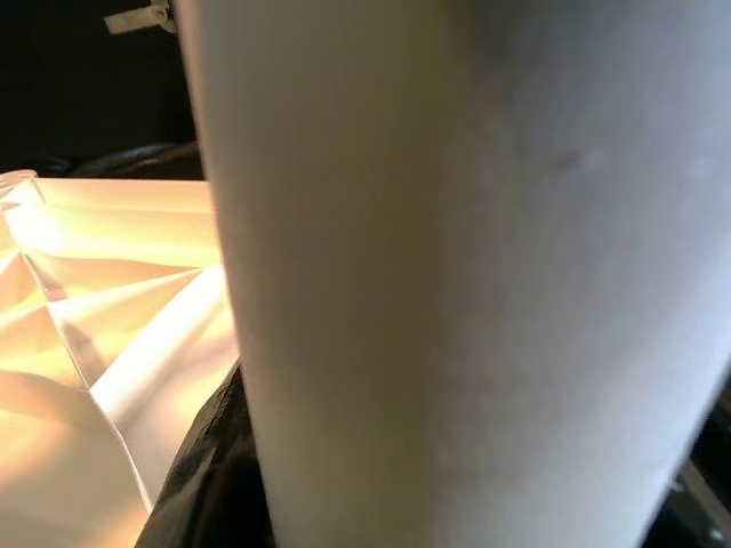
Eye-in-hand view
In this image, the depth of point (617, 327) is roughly 5 cm.
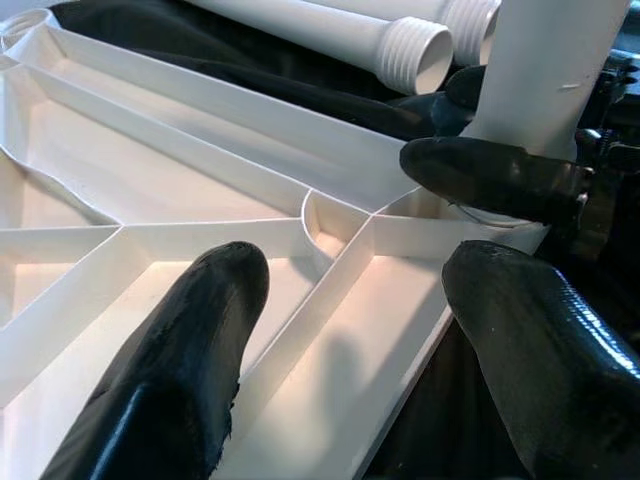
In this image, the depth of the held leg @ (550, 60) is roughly 12 cm.
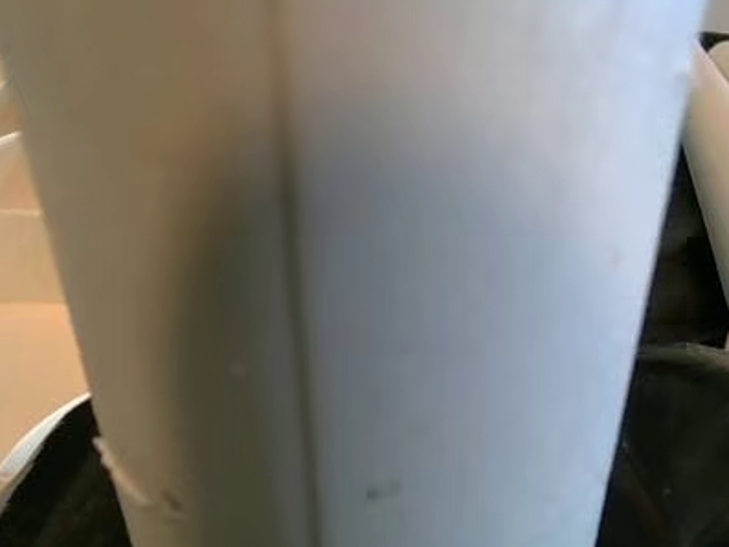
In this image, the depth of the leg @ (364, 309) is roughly 5 cm.
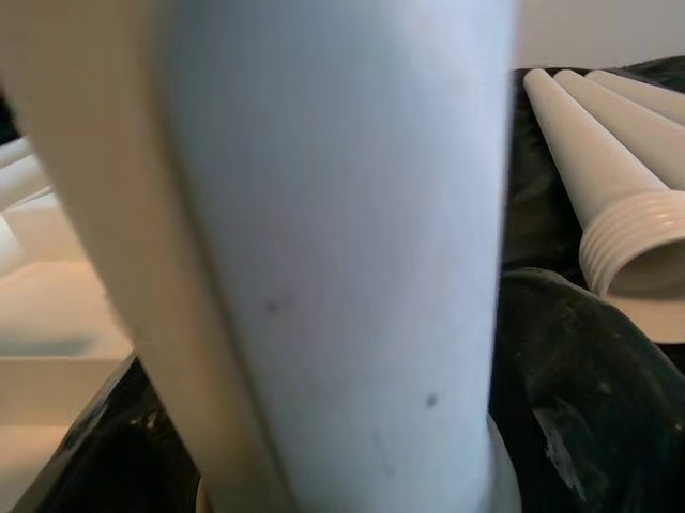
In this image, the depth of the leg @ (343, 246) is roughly 5 cm.
